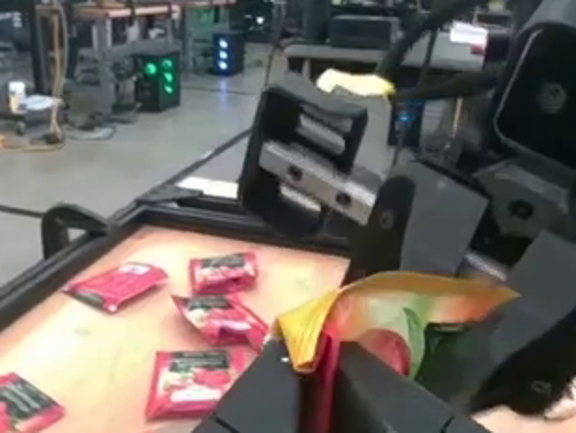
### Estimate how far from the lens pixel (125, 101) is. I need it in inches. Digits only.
202.9

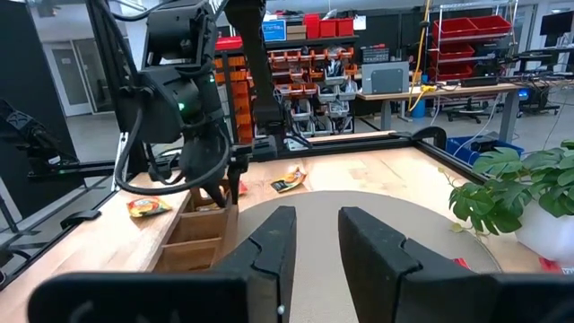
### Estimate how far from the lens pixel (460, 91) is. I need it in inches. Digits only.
86.8

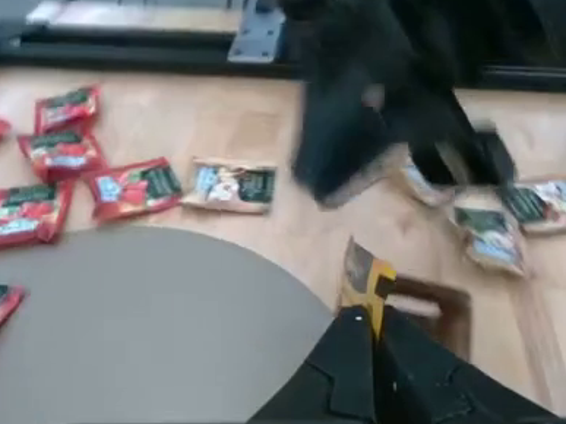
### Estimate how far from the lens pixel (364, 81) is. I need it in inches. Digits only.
8.1

